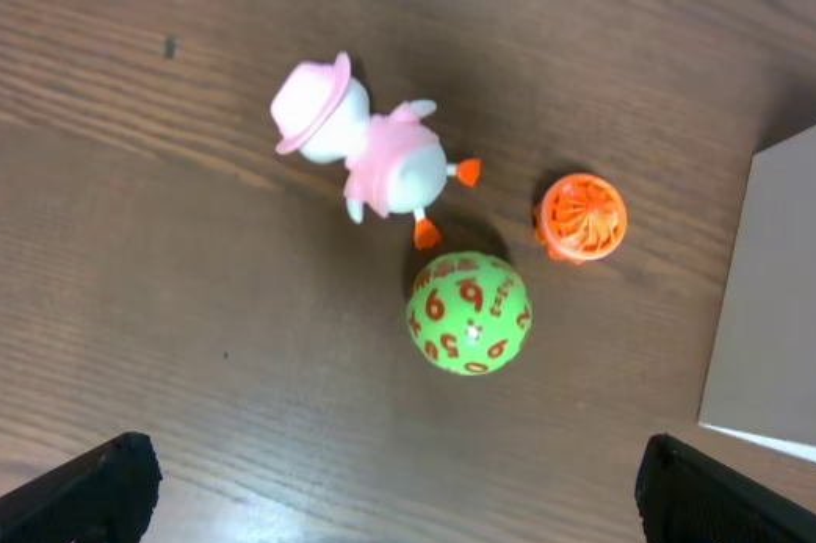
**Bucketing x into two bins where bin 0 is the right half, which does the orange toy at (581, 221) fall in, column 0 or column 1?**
column 0

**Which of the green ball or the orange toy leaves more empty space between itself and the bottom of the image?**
the orange toy

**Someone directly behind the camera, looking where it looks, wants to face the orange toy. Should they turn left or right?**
right

